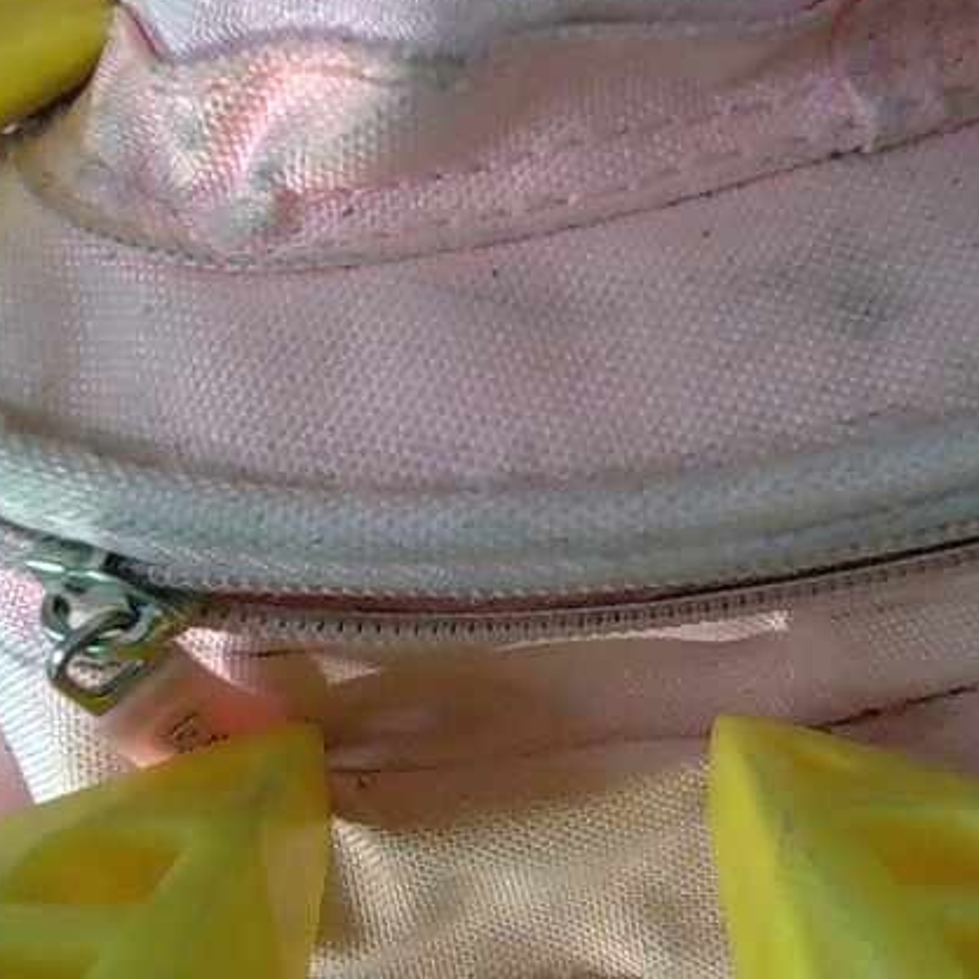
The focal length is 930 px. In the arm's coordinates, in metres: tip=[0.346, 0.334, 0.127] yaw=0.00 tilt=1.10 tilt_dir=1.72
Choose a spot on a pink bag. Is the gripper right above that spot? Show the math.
Pink bag: pixel (569, 311)
Spot straight below the gripper: (512, 767)
Error right in the image ≈ 0.018 m
Error up in the image ≈ 0.022 m
Image right, in the arm's axes = (cos(yaw), sin(yaw)) = (cos(0.00), sin(0.00)) = (1.000, 0.000)
Image up, in the arm's axes = (-sin(yaw), cos(yaw)) = (0.000, 1.000)
Move = error right × image right + error up × image up = 0.018 × (1.000, 0.000) + 0.022 × (0.000, 1.000) = (0.018, 0.022) m
Target = tip + move = (0.346, 0.334) + (0.018, 0.022) = (0.364, 0.356) m
Length of the move = √(0.018² + 0.022²) = 0.028 m
Lined up (within 0.02 m)? 0.028 ≥ 0.02, so no
